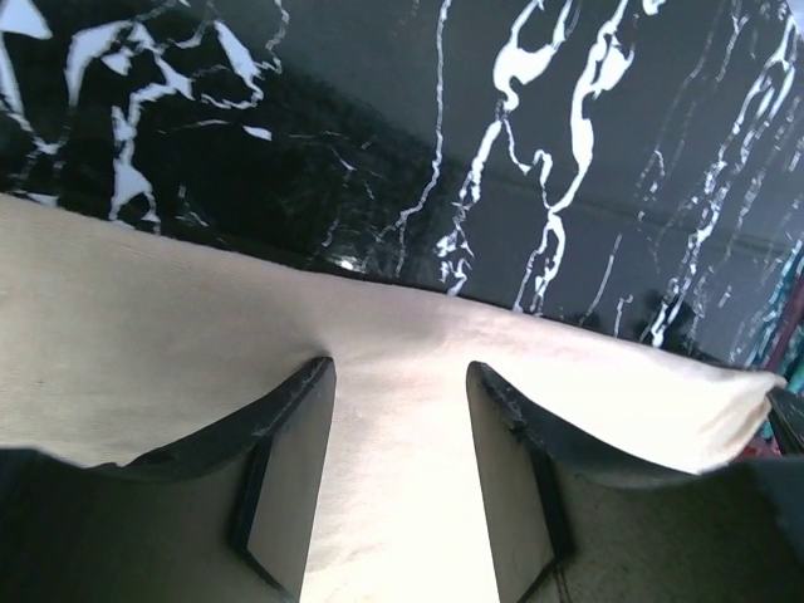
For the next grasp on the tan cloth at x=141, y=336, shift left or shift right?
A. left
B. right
A. left
